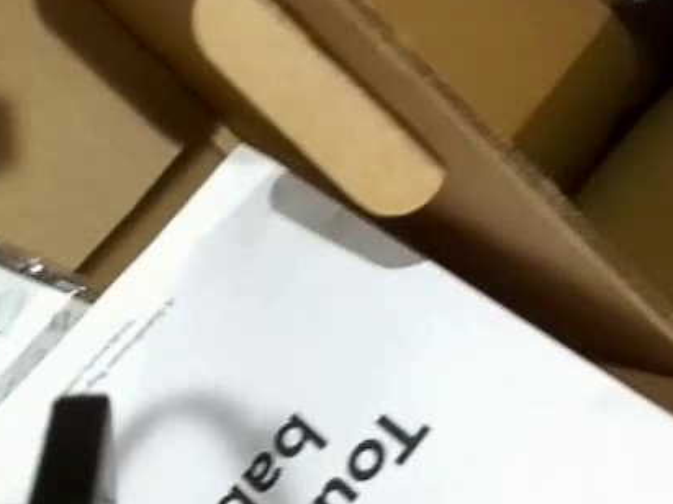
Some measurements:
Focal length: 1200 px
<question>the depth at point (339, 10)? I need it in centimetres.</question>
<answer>Approx. 37.0 cm</answer>
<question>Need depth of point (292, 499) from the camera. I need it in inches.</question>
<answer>Approx. 17.2 in</answer>
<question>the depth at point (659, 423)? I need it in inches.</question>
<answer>Approx. 15.3 in</answer>
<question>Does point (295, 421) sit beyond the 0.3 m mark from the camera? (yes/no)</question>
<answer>Yes</answer>
